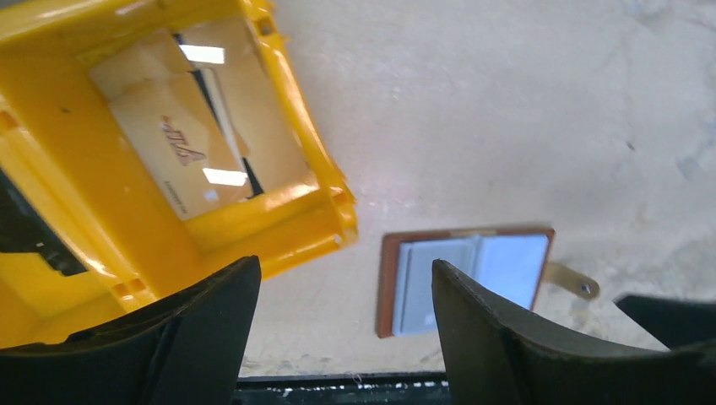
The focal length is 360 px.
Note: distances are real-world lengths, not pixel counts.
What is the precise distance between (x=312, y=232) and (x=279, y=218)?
3.7 cm

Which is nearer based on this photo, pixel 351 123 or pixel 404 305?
pixel 351 123

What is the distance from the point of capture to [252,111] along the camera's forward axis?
0.764 feet

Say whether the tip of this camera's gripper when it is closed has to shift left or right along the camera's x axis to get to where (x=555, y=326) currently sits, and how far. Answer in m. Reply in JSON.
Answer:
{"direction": "right", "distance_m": 0.052}

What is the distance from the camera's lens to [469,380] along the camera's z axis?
9.7cm

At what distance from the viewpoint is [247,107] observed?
0.23m

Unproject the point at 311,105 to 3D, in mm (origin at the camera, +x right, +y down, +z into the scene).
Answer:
(-35, -68, 246)

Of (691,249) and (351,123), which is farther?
(691,249)

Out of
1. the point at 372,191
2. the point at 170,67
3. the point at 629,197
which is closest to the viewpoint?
the point at 170,67

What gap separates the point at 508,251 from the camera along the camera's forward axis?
0.32m

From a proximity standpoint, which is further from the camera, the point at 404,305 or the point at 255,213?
the point at 404,305

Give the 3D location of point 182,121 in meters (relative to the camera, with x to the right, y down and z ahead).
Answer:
(-0.112, -0.052, 0.224)

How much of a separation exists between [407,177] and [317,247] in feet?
0.30

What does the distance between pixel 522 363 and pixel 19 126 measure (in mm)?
196

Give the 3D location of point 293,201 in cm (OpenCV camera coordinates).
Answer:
(-5.1, -0.3, 26.3)

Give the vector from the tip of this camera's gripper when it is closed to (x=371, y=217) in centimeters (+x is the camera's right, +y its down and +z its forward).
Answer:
(1.4, -1.5, 14.0)

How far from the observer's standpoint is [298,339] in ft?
1.05

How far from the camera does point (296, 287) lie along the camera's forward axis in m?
0.30

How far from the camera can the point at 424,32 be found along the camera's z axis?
24.5 centimetres

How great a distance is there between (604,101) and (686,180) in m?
0.14

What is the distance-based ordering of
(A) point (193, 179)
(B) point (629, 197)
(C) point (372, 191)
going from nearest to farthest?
(A) point (193, 179) < (C) point (372, 191) < (B) point (629, 197)

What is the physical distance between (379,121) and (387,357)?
226mm

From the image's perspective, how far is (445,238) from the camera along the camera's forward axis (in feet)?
1.00

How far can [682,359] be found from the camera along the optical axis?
0.04 metres

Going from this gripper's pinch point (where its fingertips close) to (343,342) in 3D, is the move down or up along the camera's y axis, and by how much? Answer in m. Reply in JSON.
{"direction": "down", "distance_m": 0.100}

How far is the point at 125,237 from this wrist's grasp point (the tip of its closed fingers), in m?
0.12

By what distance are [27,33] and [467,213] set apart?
0.931ft
